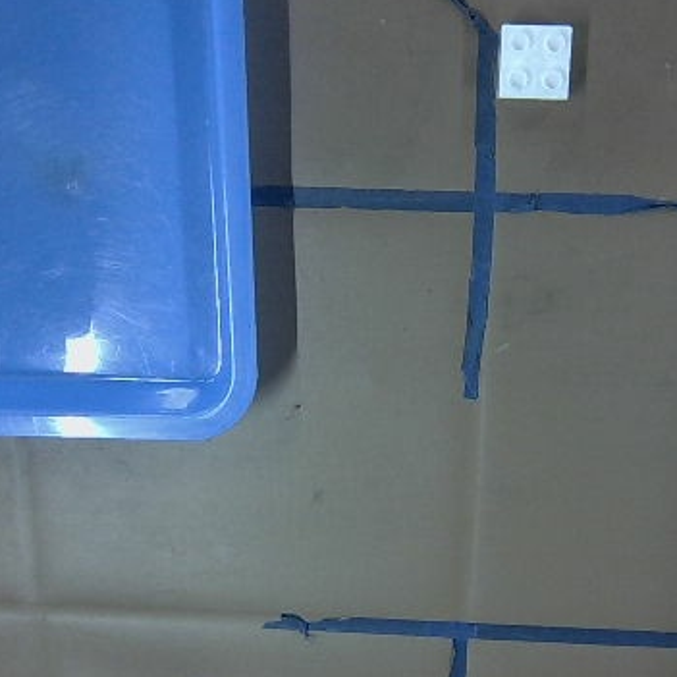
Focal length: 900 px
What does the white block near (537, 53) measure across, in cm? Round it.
Close to 3cm.
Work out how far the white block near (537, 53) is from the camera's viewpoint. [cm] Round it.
Around 41cm.
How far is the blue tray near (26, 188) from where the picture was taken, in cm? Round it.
Roughly 45cm from the viewpoint.
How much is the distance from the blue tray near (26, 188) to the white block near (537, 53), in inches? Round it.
Just about 10in.
